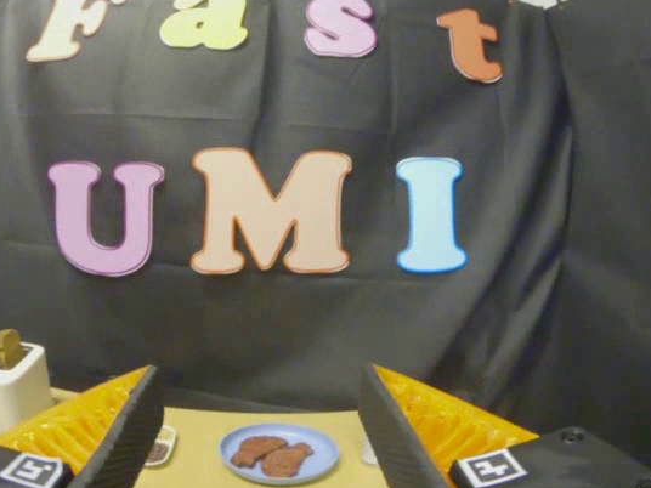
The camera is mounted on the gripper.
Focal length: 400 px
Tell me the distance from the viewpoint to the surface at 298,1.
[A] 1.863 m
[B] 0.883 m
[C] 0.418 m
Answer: B
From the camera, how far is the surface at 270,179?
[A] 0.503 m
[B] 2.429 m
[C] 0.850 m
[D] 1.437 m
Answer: C
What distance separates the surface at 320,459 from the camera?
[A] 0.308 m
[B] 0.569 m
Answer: B
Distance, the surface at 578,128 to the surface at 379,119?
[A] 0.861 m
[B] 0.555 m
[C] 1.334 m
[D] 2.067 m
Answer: B
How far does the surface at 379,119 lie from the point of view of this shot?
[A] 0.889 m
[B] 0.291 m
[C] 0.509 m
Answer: A
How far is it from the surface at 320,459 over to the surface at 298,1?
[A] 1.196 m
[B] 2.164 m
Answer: A
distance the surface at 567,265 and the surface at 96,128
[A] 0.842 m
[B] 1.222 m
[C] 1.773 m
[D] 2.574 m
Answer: B
